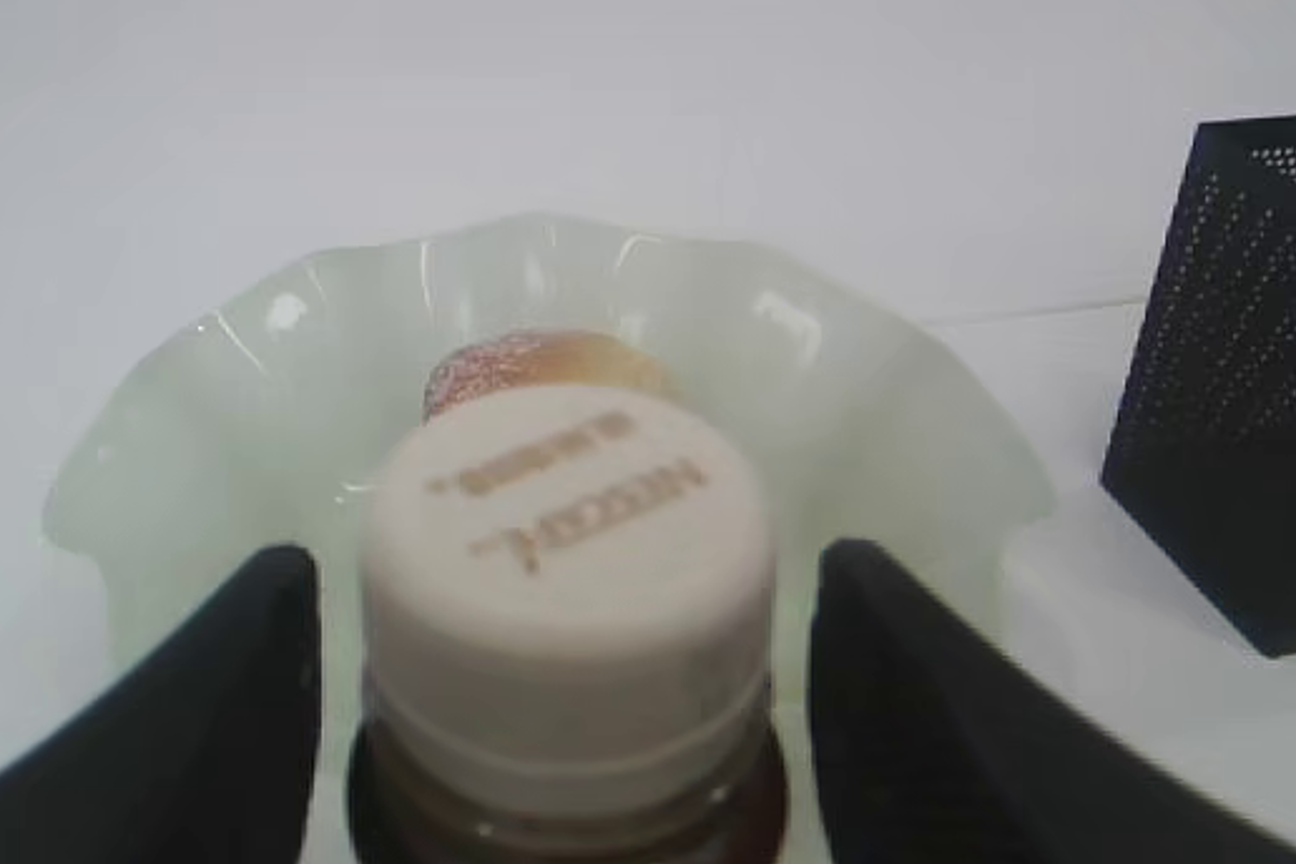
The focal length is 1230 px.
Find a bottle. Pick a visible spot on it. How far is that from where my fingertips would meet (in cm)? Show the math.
Where the fingertips would meet: pixel (565, 631), depth ≈ 12.0 cm
Bottle: pixel (571, 772), depth ≈ 8.3 cm
Ahead = object depth − fingertip depth = 8.3 − 12.0 = -3.7 cm
Right of the fingertips ≈ 0.0 cm
Down from the fingertips ≈ 0.0 cm
Total distance = √(ahead² + right² + down²) = √((-3.7)² + 0.0² + 0.0²) = 3.7 cm
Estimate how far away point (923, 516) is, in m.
0.291
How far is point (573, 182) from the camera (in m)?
0.536
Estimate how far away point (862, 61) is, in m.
0.662
